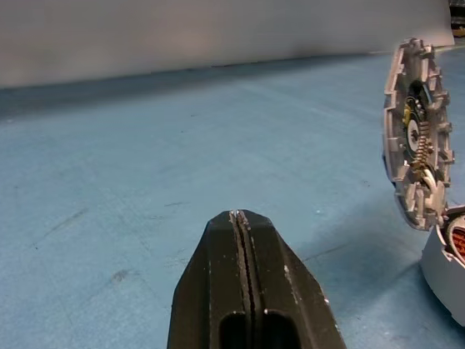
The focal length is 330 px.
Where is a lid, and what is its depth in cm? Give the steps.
Location: (417, 153)
Endpoints: (411, 39), (423, 229)
Apparent span = sqrt((423 - 411)^2 + (229 - 39)^2) = 190 px
Actual span: about 9.1 cm
Distance from the camera = focal length * actual span / apparent span = 330 * 9.1 / 190 = 15.8 cm
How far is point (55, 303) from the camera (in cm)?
16.4
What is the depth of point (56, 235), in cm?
20.9
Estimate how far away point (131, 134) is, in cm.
34.6
